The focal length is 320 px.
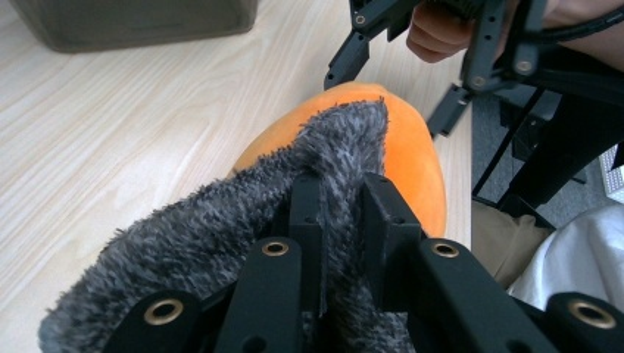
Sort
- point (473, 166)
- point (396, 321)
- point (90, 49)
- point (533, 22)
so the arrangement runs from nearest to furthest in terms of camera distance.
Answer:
1. point (396, 321)
2. point (533, 22)
3. point (90, 49)
4. point (473, 166)

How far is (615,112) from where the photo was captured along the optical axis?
1.230 feet

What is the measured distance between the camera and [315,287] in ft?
0.254

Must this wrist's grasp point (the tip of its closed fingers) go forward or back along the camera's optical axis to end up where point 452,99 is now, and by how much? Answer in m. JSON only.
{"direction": "forward", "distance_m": 0.048}

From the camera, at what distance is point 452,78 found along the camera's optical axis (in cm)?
36.0

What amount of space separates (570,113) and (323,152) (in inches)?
18.05

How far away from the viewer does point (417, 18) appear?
23.1 cm

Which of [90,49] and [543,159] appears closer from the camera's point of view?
[90,49]

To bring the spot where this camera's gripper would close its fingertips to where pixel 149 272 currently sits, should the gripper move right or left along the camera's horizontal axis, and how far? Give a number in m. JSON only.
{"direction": "left", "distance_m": 0.057}

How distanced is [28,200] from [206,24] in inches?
8.26

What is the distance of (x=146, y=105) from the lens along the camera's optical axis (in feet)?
0.867

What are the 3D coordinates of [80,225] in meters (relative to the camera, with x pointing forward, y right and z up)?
(0.203, -0.148, -0.031)

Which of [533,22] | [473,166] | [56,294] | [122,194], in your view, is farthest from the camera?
[473,166]

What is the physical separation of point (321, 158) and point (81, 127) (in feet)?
0.754

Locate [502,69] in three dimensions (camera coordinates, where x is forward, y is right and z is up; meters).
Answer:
(0.166, 0.100, 0.056)

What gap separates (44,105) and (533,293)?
462 millimetres

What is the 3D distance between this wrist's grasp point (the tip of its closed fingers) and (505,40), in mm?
138

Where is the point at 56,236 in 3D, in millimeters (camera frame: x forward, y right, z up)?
(197, -159, -37)

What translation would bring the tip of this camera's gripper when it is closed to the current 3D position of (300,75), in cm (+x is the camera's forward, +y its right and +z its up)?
(20.4, -2.1, 10.8)

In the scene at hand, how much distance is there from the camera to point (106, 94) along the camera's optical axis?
0.263m

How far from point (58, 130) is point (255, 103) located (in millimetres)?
151

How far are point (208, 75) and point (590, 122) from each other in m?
0.459

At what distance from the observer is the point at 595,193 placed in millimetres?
1250

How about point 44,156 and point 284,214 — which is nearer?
point 284,214

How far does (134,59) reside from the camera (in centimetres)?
29.0

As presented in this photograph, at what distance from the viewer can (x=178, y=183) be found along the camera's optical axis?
0.231 m

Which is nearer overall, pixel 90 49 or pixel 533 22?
pixel 533 22
